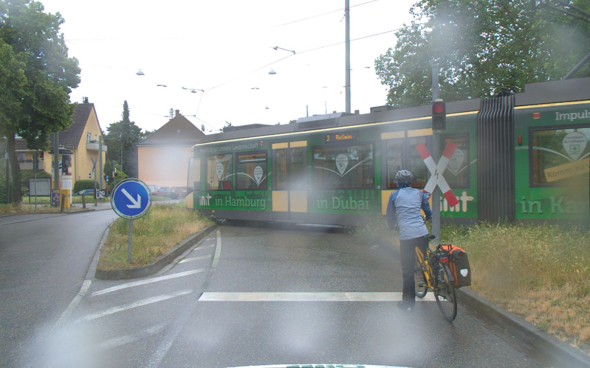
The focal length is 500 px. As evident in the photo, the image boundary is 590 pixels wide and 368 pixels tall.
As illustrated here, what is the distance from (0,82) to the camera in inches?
996

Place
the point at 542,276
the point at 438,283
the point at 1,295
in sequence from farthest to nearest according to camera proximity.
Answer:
the point at 1,295
the point at 542,276
the point at 438,283

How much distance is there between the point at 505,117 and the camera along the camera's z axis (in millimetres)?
11186

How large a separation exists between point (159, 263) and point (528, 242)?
5.93 m

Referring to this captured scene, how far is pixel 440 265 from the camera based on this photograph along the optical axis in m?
5.97

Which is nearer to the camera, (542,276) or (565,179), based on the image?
(542,276)

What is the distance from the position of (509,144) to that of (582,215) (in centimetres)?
206

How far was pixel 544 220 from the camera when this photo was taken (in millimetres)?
10755

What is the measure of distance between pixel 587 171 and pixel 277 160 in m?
9.04

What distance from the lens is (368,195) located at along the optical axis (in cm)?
1358

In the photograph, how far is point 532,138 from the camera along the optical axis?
1095 cm

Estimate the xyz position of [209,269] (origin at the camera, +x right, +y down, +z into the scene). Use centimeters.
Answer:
(-157, 148, 864)

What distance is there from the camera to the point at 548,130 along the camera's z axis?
424 inches

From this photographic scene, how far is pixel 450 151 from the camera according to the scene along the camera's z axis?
980cm

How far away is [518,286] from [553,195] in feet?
16.7

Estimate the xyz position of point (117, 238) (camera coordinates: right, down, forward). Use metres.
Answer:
(-4.13, 1.25, 11.27)

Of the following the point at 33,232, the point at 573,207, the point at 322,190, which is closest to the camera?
the point at 33,232

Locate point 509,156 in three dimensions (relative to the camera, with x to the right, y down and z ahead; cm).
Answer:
(469, -51, 1108)

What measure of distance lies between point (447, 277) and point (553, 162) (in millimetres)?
6620

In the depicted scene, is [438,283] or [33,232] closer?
[438,283]

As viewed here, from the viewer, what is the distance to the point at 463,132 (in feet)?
38.5

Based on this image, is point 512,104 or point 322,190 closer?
point 512,104

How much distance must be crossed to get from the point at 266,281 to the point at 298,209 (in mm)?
7926
